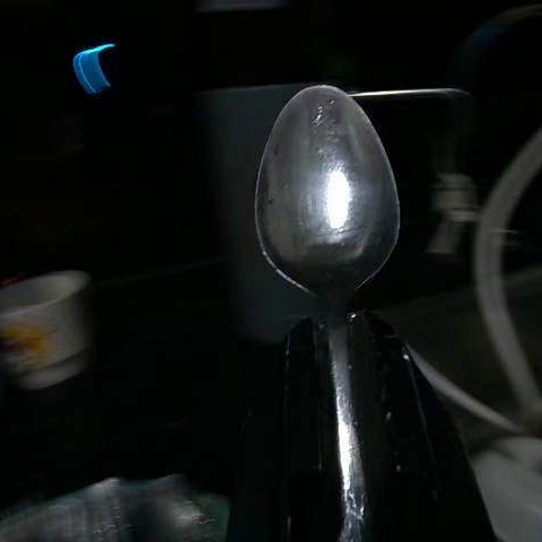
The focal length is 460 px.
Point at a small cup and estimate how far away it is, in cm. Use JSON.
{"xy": [35, 315], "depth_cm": 41.0}
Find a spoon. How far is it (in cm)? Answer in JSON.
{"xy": [326, 198], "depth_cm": 12.1}
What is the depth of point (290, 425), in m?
0.073
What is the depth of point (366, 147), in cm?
12.3
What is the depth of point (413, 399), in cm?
7.5
